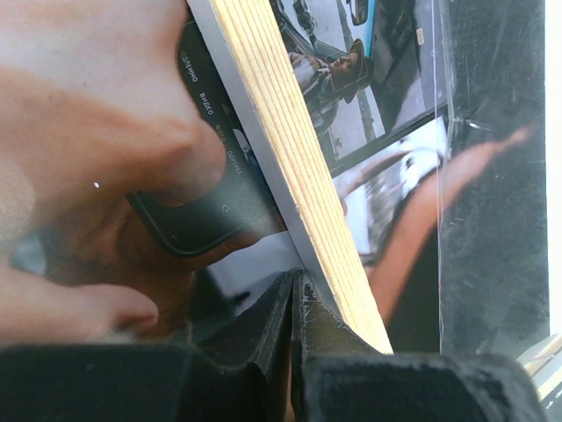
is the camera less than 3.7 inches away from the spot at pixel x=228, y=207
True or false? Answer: false
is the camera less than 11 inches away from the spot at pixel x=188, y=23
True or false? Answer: true
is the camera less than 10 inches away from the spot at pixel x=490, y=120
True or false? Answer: true
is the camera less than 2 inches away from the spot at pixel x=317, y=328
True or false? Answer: false
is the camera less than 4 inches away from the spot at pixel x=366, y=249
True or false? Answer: false
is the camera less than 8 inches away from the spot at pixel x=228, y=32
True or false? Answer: true
